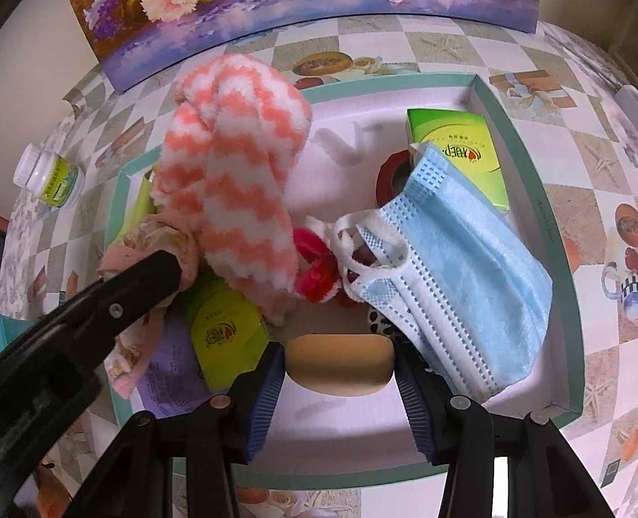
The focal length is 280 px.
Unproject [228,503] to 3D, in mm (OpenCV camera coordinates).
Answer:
(-21, 52, 40)

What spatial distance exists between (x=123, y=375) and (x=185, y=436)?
0.073 metres

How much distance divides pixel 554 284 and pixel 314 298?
0.444ft

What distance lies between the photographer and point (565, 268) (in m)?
0.106

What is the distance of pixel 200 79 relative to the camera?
0.364 ft

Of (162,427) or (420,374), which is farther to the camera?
(420,374)

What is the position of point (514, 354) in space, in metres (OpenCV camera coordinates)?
(0.069, 0.033, 0.076)

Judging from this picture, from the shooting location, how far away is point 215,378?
0.132m

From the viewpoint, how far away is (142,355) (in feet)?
0.363

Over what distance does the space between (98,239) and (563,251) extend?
371 mm

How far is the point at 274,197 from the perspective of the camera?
10.9 cm

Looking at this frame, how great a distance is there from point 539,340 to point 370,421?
99 mm

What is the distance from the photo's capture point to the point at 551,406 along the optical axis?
0.106 metres

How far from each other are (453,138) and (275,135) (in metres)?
0.087

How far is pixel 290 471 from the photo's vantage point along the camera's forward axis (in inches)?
4.96

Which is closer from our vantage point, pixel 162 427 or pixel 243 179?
pixel 162 427

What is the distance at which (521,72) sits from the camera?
16.6cm

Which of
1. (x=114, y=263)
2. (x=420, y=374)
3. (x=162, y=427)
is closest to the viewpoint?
(x=162, y=427)

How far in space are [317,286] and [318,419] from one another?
0.265 feet

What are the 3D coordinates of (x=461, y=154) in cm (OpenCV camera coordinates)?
(6.8, -5.2, 11.6)

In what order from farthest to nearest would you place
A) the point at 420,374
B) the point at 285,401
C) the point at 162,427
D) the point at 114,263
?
the point at 285,401 > the point at 114,263 > the point at 420,374 > the point at 162,427

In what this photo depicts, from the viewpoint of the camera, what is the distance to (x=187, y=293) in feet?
0.484

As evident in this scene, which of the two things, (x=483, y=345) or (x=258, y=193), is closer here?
(x=483, y=345)
